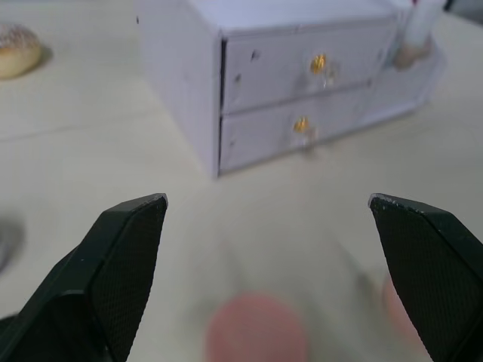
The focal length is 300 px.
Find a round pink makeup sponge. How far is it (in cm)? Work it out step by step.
Location: (253, 328)
Opposite edges: (208, 328), (302, 328)
Span in the image = 302 - 208 = 94 px
True span ≈ 5.0 cm
Depth = focal length × true span / span in the image = 300 × 5.0 / 94 = 16.0 cm
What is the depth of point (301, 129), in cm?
25.9
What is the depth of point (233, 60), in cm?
18.3
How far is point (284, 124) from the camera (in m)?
0.245
